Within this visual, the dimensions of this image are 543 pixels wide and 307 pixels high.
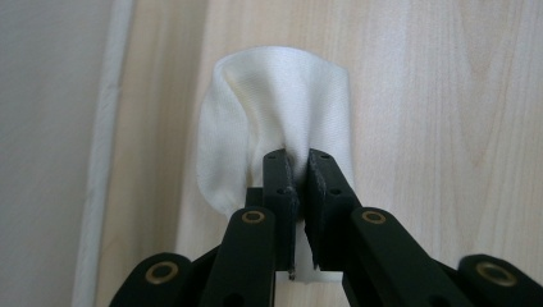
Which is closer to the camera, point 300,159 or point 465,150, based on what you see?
point 300,159

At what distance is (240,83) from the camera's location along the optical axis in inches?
4.34

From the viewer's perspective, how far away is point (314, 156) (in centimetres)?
9.6

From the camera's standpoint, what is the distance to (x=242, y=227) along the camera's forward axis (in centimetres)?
6.7

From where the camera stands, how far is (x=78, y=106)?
0.386 ft

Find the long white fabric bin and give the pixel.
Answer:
[51, 128]

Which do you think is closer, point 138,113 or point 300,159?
point 300,159

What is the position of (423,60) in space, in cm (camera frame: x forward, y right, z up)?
(13.4, 7.5, 4.5)

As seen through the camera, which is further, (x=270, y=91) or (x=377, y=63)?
(x=377, y=63)

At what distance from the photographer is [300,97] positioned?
0.332ft

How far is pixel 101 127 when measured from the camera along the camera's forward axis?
130 mm

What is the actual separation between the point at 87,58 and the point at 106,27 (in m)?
0.02

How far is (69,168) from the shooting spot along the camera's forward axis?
0.378ft

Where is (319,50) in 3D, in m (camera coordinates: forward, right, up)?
(0.137, 0.024, 0.051)

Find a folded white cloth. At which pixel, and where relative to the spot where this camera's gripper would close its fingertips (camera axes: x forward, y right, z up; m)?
(275, 109), offset (-0.011, -0.009, 0.023)

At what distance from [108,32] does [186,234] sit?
105 mm

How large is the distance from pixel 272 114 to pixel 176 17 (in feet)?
0.27

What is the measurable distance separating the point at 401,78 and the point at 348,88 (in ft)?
0.09

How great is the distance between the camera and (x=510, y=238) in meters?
0.13
